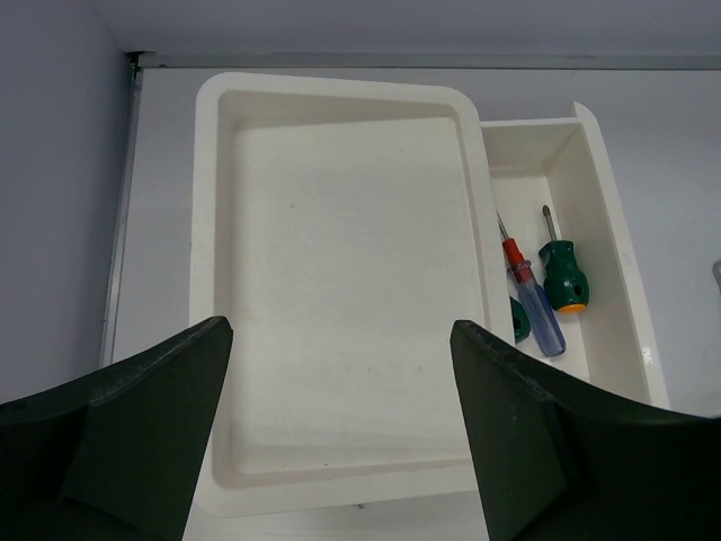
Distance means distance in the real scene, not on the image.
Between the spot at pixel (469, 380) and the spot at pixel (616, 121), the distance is 24.9 inches.
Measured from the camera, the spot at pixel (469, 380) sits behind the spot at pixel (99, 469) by 2.1 inches.
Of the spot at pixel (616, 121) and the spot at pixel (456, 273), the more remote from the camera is the spot at pixel (616, 121).
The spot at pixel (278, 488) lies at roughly 9.2 inches from the camera.
